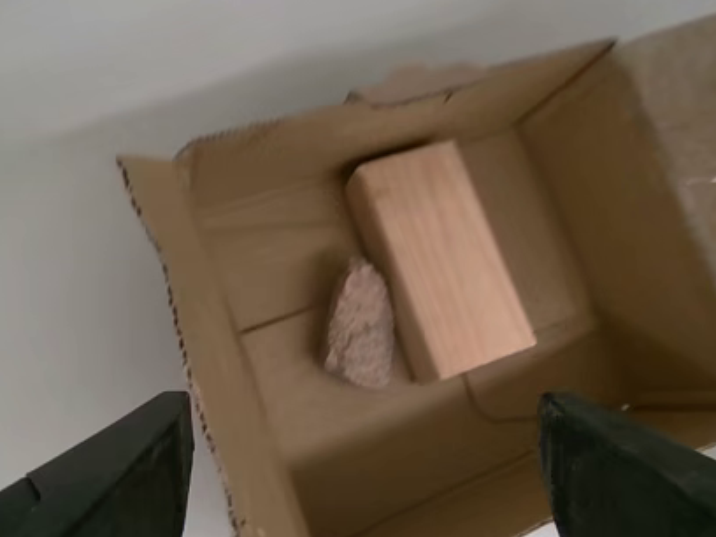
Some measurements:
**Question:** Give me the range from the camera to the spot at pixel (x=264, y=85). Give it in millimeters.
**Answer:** 408 mm

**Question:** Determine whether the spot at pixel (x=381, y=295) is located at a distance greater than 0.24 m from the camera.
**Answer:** yes

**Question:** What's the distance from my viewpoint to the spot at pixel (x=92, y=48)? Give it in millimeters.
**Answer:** 383 mm

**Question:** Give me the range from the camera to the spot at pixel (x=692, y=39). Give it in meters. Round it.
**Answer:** 0.34 m

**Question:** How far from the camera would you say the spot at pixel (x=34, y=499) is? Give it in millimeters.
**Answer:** 64 mm

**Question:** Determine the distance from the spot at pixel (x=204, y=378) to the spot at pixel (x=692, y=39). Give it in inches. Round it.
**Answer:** 11 in

